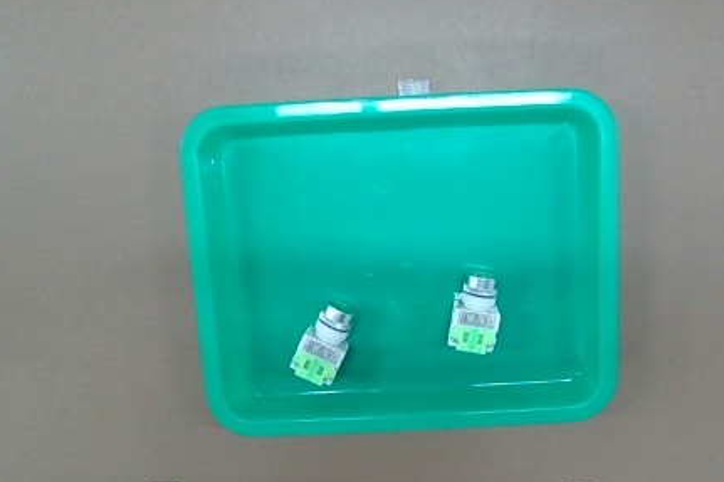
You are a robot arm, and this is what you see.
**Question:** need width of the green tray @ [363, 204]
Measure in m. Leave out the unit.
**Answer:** 0.332

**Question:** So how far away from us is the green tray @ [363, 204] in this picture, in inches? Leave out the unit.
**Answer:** 20.8

